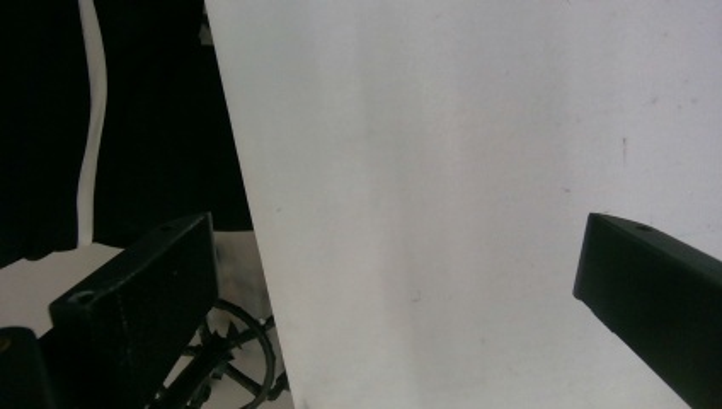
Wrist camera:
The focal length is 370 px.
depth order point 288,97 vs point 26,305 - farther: point 26,305
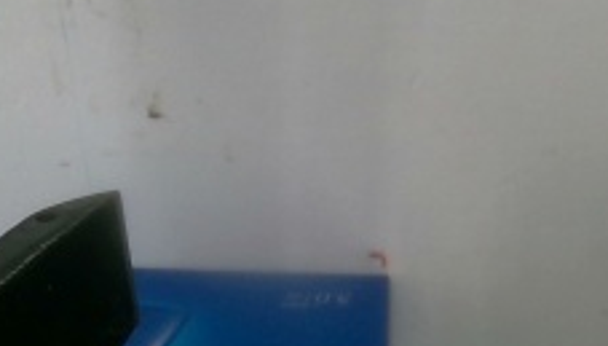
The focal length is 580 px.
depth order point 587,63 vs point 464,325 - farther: point 464,325
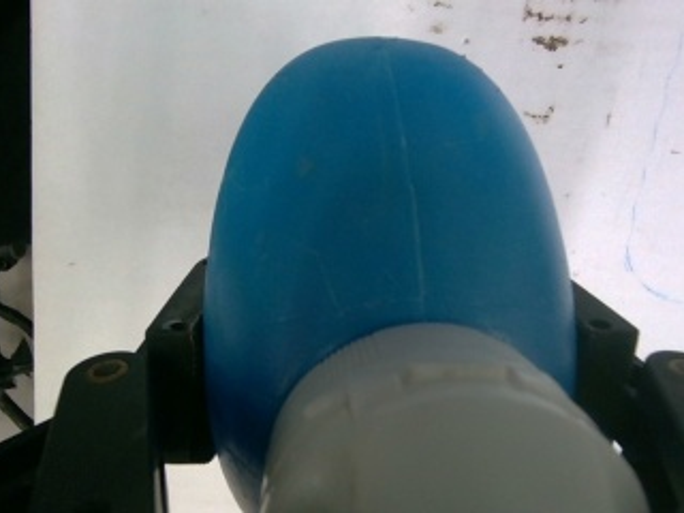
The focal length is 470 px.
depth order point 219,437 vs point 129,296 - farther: point 129,296
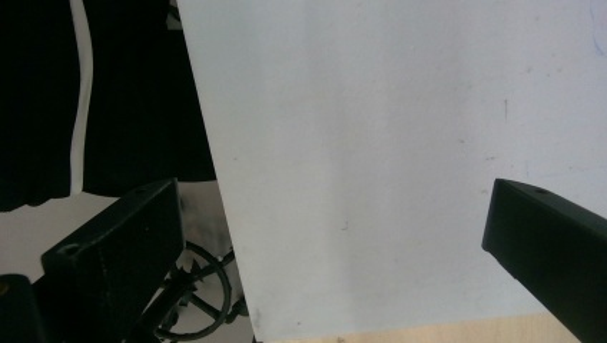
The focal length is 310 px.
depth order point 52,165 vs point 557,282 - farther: point 52,165
